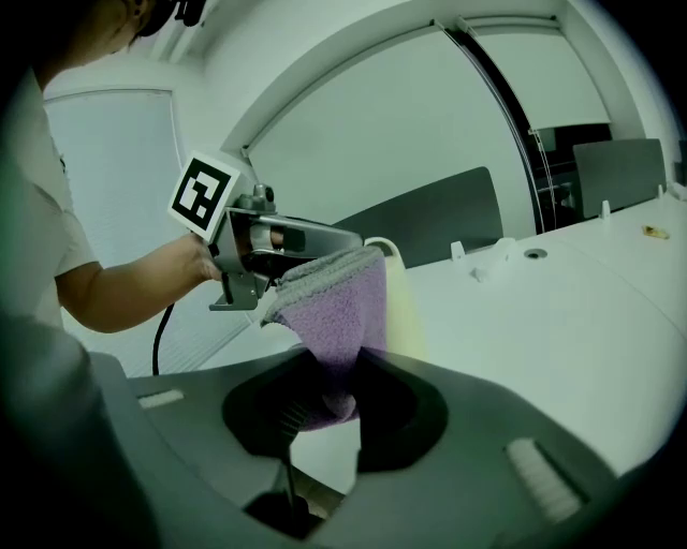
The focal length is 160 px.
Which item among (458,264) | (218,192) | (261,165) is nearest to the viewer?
(218,192)

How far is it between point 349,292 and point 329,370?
0.051 metres

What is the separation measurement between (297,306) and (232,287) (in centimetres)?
11.6

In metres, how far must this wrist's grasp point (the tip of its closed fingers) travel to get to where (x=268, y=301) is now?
0.864

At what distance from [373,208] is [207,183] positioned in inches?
19.46

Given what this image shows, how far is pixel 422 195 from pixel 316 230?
17.59 inches

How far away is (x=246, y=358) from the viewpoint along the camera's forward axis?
44.4 centimetres

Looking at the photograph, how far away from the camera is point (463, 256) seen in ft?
1.489

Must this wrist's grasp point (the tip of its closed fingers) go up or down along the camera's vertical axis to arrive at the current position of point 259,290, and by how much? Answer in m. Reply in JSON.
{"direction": "up", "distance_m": 0.033}

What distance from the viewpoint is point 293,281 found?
9.6 centimetres

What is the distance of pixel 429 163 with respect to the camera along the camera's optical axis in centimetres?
53.7

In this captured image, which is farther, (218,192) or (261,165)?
(261,165)

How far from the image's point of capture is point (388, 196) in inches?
26.12

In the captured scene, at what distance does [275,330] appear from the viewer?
554 mm

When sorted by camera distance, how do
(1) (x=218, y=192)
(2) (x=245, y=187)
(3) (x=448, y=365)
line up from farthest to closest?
(3) (x=448, y=365)
(2) (x=245, y=187)
(1) (x=218, y=192)

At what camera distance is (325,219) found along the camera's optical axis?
32.69 inches

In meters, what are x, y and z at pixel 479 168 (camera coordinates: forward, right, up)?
(0.336, 0.397, 0.294)

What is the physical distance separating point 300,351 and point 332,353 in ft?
0.062

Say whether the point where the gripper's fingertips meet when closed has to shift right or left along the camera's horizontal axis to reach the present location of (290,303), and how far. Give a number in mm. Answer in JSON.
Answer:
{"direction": "left", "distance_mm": 20}

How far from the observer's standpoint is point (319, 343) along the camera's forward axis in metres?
0.086

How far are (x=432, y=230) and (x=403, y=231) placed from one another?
0.309 feet

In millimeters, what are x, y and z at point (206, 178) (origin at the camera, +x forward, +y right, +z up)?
(100, -110, 76)

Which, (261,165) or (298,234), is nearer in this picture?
(298,234)

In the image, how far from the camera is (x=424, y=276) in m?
0.476

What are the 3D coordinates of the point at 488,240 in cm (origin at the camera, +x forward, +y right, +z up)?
(40.3, 46.6, 9.6)

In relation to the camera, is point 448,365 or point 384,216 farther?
point 384,216

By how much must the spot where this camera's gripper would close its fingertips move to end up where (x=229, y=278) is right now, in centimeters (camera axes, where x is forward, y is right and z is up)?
(4.6, -11.1, 4.5)
